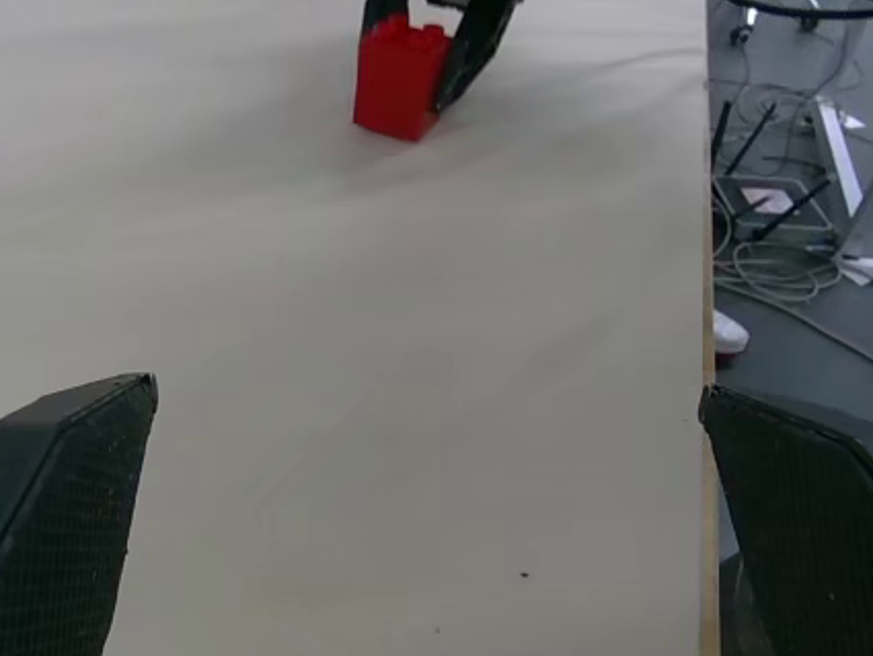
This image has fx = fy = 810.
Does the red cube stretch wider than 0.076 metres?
No.
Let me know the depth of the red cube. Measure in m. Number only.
0.336
